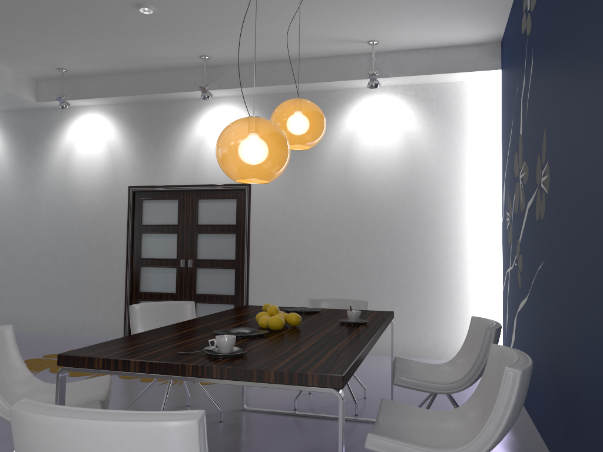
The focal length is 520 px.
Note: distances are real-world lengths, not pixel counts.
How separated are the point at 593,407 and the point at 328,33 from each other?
4.39 metres

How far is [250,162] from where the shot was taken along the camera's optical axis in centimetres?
236

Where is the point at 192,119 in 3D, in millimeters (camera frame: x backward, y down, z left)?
(-6891, -1410, 1441)

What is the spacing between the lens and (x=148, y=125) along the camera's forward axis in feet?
23.1

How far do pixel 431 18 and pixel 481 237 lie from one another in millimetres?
2423

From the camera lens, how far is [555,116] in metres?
3.04

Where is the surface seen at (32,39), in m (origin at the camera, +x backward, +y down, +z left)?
(-5.77, -2.06, 2.97)

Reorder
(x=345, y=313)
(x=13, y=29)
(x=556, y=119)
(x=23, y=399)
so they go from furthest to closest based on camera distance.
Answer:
(x=13, y=29) → (x=345, y=313) → (x=556, y=119) → (x=23, y=399)

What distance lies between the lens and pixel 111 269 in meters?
7.08

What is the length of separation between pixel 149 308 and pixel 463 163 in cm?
390

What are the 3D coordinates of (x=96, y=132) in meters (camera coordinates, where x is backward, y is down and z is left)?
(-7.26, -1.31, 2.85)

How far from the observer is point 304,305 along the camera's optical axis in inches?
251

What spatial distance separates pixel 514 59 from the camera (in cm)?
464

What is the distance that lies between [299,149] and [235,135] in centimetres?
109

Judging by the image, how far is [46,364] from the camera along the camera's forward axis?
212 inches

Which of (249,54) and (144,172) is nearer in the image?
(249,54)

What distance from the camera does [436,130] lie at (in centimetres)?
609

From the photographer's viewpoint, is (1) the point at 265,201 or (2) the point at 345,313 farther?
(1) the point at 265,201

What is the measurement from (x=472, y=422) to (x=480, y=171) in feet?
14.0

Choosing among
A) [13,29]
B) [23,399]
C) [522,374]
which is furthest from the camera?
[13,29]

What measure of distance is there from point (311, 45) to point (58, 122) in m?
3.95

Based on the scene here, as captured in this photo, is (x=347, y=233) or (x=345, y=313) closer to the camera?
(x=345, y=313)

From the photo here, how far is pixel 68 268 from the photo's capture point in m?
7.25
